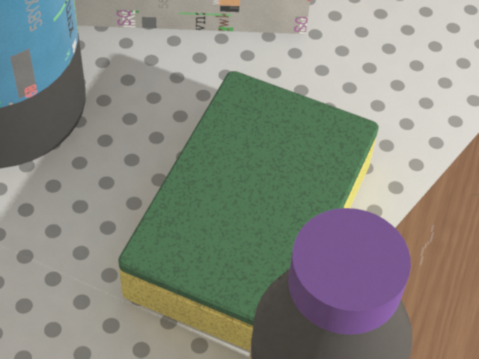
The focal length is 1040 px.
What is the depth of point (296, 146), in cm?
41.4
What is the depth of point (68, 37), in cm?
40.9
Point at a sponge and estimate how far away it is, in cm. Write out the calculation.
Location: (242, 203)
Opposite edges: (181, 321), (313, 98)
Apparent size = √((313 − 181)² + (321 − 98)²) = 259 px
Real size ≈ 10.7 cm
Distance = focal length × real size / apparent size = 1040 × 10.7 / 259 = 43.0 cm
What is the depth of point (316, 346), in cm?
27.3
